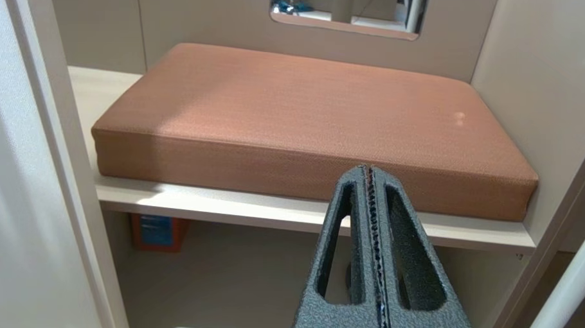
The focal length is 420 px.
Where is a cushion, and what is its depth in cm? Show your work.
Location: (311, 117)
Edge pixels: (112, 105), (520, 151)
Apparent size = √((520 - 112)² + (151 - 105)²) = 411 px
Physical size ≈ 67.7 cm
Distance = focal length × physical size / apparent size = 420 × 67.7 / 411 = 69.2 cm
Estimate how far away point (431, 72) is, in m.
1.00
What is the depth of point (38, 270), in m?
0.55
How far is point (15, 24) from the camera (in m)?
0.38
